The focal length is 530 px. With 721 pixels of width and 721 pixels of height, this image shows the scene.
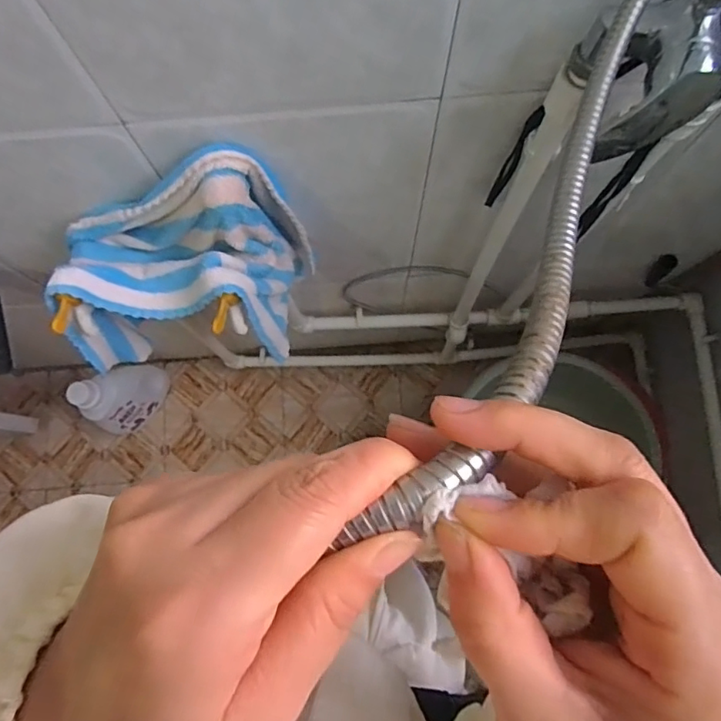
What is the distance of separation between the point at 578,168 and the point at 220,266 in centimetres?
40.0

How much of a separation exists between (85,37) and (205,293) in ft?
0.791

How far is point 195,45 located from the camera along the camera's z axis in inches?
16.40

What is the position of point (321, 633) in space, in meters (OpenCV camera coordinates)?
(-0.010, 0.067, 0.131)

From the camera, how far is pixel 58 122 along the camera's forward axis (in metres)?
0.479

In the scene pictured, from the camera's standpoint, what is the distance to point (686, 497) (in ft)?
3.396

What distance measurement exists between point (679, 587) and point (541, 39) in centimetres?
45.3

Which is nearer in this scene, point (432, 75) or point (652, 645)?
point (652, 645)

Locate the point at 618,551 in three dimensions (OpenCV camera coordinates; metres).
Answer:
(0.059, 0.043, 0.120)

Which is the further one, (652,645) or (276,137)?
(276,137)

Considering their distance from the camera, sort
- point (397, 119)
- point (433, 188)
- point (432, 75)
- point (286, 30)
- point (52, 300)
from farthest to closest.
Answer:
point (433, 188)
point (52, 300)
point (397, 119)
point (432, 75)
point (286, 30)

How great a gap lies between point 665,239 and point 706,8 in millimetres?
548

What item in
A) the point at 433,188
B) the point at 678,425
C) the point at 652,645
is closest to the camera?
the point at 652,645

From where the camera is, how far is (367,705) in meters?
0.243

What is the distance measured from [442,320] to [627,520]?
91.2 cm

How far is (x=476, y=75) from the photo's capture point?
18.39 inches

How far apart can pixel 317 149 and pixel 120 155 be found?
0.202 m

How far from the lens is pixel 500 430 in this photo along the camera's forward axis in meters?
0.139

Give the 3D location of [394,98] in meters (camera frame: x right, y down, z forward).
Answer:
(0.030, -0.237, 0.480)

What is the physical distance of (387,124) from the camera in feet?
1.692

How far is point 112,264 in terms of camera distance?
61.6 centimetres

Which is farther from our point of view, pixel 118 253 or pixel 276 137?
pixel 118 253

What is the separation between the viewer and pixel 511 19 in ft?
1.357
